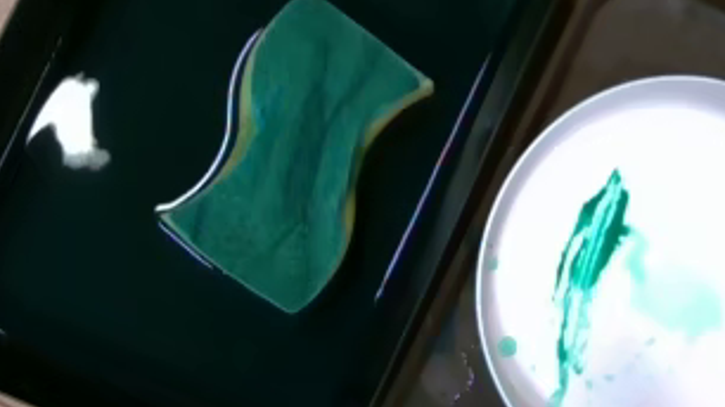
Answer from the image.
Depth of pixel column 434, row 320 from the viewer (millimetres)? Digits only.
338

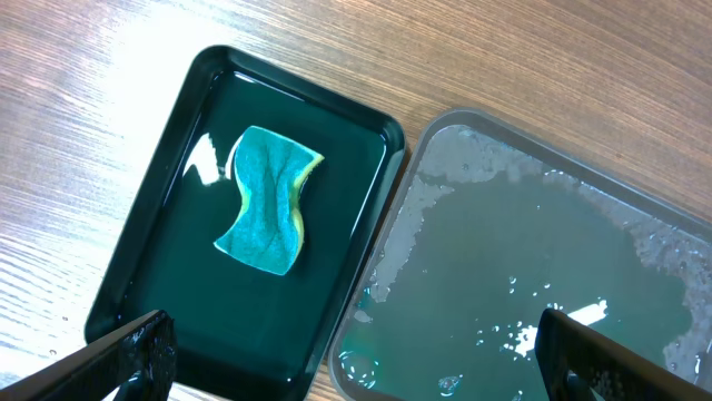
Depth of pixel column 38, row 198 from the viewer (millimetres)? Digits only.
310

